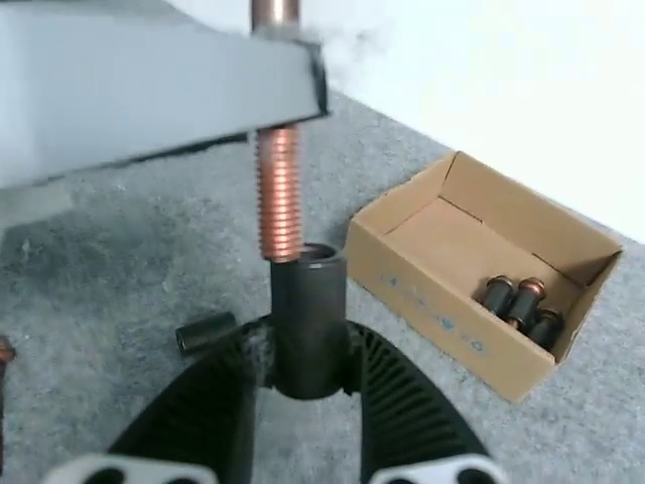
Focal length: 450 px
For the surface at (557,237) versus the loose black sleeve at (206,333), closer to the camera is the loose black sleeve at (206,333).
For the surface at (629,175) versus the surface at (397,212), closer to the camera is the surface at (397,212).
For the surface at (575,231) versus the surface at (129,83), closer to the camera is the surface at (129,83).
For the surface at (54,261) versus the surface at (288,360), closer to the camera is the surface at (288,360).
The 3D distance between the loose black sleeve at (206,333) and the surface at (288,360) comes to 7 in.
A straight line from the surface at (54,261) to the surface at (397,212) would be 10 in long.
